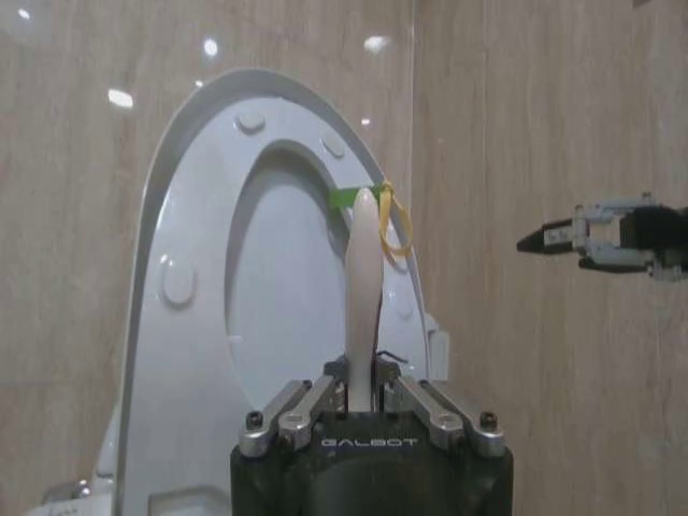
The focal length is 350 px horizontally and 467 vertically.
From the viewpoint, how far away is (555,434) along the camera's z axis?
0.615 metres

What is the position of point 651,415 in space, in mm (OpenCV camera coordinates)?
(444, 165, 502)

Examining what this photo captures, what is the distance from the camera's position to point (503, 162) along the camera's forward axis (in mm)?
767

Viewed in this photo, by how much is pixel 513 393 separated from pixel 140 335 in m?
0.654

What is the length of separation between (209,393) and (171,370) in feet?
0.135

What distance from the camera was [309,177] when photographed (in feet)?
1.773

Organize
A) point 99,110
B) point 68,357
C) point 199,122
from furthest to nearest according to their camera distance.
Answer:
point 99,110 → point 68,357 → point 199,122

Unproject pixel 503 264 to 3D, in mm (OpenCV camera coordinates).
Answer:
(335, 1, 742)

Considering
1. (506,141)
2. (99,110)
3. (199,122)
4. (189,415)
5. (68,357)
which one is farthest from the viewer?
(506,141)

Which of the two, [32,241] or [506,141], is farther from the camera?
[506,141]

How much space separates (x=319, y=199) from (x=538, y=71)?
0.525 m

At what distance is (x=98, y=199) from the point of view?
59.1cm

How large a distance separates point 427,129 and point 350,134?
48.1 centimetres

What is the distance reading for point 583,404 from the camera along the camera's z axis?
58.1cm

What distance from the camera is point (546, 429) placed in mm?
629

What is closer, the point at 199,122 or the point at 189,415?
the point at 189,415

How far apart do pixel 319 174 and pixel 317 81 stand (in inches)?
15.58

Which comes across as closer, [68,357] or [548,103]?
[68,357]

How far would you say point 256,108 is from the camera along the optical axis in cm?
49.3

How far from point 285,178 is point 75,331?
37.9 cm

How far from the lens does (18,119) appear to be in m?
0.556

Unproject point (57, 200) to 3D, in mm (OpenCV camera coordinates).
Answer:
(-469, -78, 562)

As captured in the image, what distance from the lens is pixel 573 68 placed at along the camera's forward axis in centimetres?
65.5
